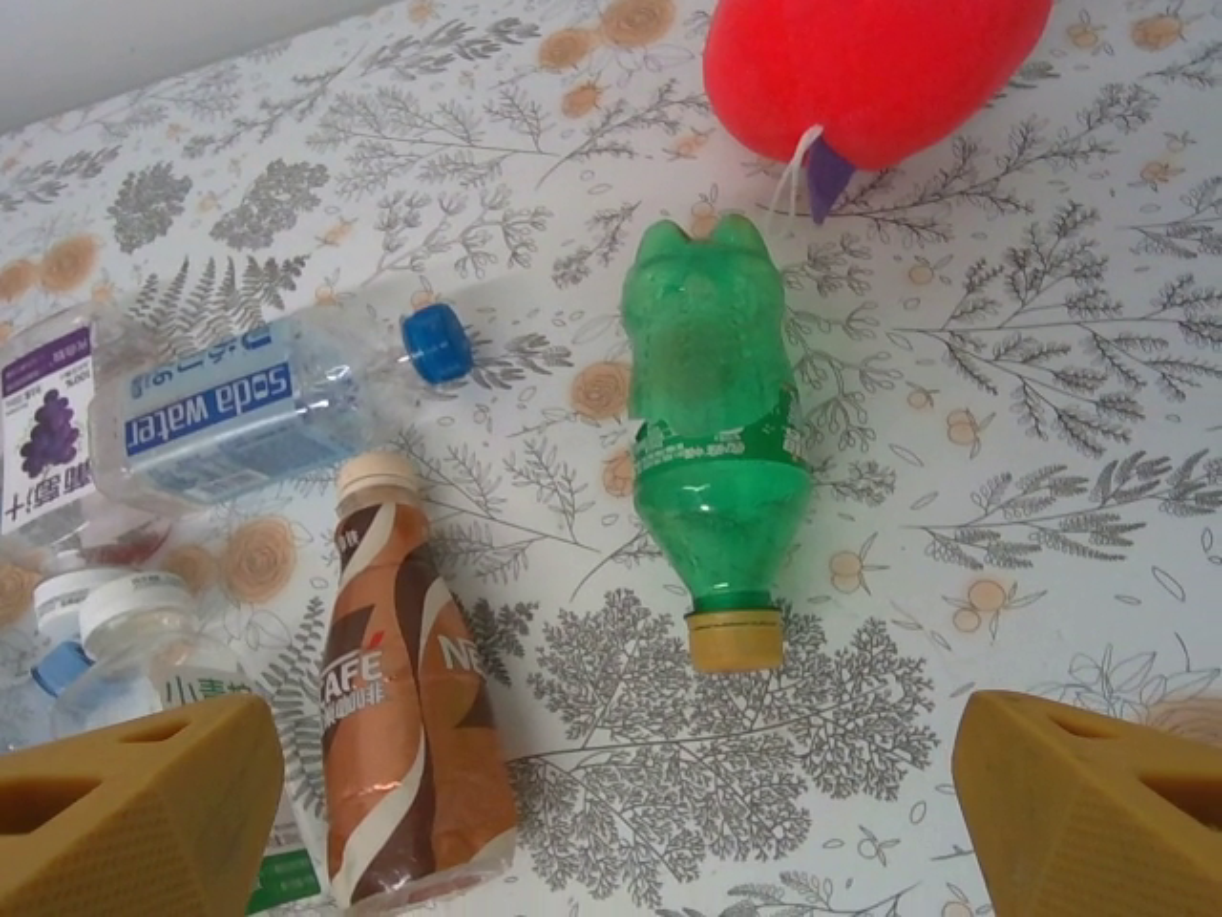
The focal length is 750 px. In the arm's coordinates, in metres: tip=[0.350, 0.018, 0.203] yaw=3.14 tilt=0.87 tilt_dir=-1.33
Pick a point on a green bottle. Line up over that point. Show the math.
Green bottle: at (722, 472)
Spot straight below the gripper: (762, 744)
Offset right in the picture ≈ -0.001 m
Offset up in the picture ≈ 0.079 m
Picture right, in the arm's axes = (cos(yaw), sin(yaw)) = (cos(3.14), sin(3.14)) = (-1.000, 0.002)
Picture up, in the arm's axes = (-sin(yaw), cos(yaw)) = (-0.002, -1.000)
Move = offset right × picture right + offset up × picture up = -0.001 × (-1.000, 0.002) + 0.079 × (-0.002, -1.000) = (0.001, -0.079) m
Target = tip + move = (0.350, 0.018) + (0.001, -0.079) = (0.351, -0.061) m
Distance to move = √(0.001² + (-0.079)²) = 0.079 m
Lined up before the move (within 0.02 m)? 0.079 ≥ 0.02, so no
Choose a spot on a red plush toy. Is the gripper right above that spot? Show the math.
Red plush toy: at (860, 81)
Spot straight below the gripper: (762, 744)
Offset right in the picture ≈ 0.057 m
Offset up in the picture ≈ 0.210 m
Picture right, in the arm's axes = (cos(yaw), sin(yaw)) = (cos(3.14), sin(3.14)) = (-1.000, 0.002)
Picture up, in the arm's axes = (-sin(yaw), cos(yaw)) = (-0.002, -1.000)
Move = offset right × picture right + offset up × picture up = 0.057 × (-1.000, 0.002) + 0.210 × (-0.002, -1.000) = (-0.057, -0.210) m
Target = tip + move = (0.350, 0.018) + (-0.057, -0.210) = (0.293, -0.192) m
Distance to move = √((-0.057)² + (-0.210)²) = 0.218 m
Lined up (within 0.02 m)? 0.218 ≥ 0.02, so no
